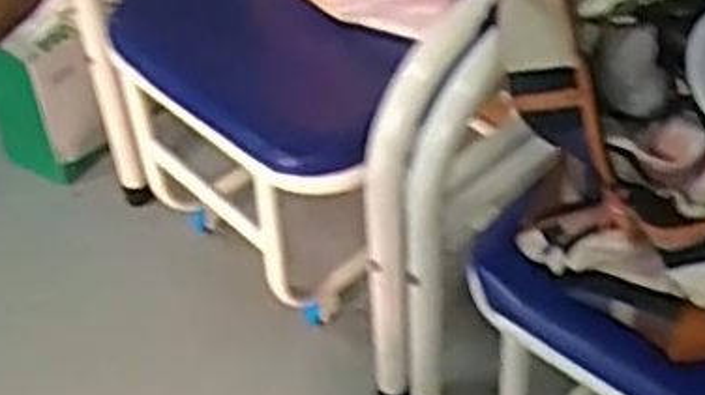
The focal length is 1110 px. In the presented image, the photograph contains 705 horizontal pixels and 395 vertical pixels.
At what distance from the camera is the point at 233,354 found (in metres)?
1.68

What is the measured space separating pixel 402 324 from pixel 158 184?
39.1 cm

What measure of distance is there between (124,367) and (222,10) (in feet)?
2.11

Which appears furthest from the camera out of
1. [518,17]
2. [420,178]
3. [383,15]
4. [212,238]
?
[212,238]

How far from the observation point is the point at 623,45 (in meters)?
0.95

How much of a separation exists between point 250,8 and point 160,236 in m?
0.43

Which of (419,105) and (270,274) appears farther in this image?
(270,274)

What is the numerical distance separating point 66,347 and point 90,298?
0.09 metres

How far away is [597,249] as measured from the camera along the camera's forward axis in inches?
37.46

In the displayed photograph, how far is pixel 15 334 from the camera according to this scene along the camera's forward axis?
69.47 inches

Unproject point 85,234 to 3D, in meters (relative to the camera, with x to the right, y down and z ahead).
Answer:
(-0.389, 0.054, 1.664)

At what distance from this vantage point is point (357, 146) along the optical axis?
1130 millimetres

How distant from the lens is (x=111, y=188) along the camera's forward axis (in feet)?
5.22

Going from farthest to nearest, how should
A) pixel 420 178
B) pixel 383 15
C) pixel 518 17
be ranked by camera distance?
pixel 383 15, pixel 420 178, pixel 518 17

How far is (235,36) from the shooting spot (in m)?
1.32

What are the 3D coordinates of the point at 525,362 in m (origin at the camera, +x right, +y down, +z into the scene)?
(0.170, 0.162, 1.078)

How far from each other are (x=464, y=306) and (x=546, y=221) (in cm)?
30.8

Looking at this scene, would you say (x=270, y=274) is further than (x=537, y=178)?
Yes

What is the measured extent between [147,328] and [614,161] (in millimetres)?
978

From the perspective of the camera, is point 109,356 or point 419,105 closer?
point 419,105

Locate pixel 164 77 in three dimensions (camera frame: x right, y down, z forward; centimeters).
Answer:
(-21.6, -13.9, 129.7)

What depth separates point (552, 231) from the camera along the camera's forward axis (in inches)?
39.71

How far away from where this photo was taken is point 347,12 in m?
1.26
